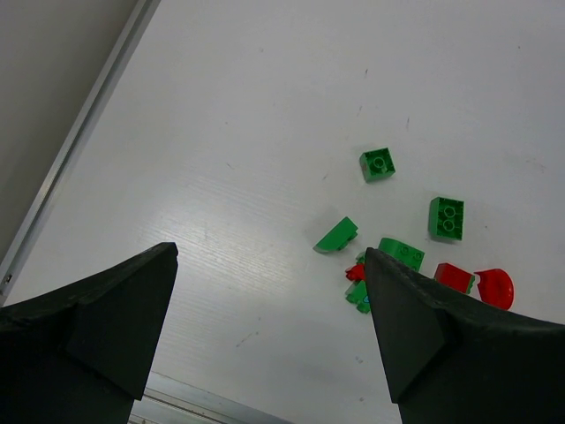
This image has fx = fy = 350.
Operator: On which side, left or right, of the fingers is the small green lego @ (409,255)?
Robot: right
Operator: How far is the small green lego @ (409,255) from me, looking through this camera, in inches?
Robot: 15.3
